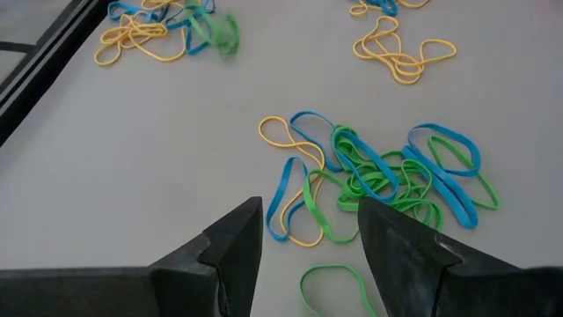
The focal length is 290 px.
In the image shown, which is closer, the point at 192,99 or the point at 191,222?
the point at 191,222

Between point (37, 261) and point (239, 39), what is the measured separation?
29.7 cm

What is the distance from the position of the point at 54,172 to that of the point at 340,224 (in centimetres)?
26.8

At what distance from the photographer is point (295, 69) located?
0.32 meters

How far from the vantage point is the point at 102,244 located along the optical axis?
23.0 centimetres

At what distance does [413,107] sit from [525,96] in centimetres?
12.0

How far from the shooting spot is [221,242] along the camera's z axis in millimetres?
70

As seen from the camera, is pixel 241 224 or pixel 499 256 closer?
pixel 241 224

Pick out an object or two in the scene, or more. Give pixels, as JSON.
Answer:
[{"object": "green band", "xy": [334, 288]}]

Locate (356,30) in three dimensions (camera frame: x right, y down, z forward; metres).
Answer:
(0.090, -0.161, 0.350)

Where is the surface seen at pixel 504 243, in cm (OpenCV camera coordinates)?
(17.4, 6.5, 22.2)

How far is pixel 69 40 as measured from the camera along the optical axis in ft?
1.12

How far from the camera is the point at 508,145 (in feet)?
0.87

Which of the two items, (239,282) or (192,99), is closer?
(239,282)

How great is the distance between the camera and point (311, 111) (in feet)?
0.95

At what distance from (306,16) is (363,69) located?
0.11m

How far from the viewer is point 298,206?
241 mm

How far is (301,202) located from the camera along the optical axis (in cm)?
24.1
